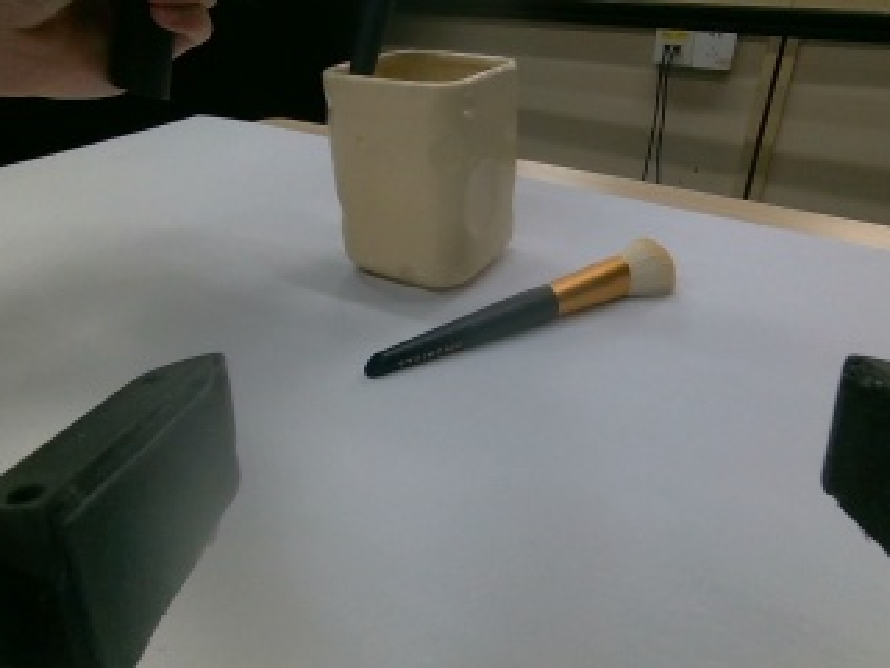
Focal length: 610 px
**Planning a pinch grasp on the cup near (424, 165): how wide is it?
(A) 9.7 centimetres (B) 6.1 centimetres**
A

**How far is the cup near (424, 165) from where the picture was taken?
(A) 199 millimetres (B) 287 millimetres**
B

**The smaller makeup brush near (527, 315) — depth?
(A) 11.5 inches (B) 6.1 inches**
A

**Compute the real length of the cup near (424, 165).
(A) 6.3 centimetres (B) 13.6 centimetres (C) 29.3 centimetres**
B

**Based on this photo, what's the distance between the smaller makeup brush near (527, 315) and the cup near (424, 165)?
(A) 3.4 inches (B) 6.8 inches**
A

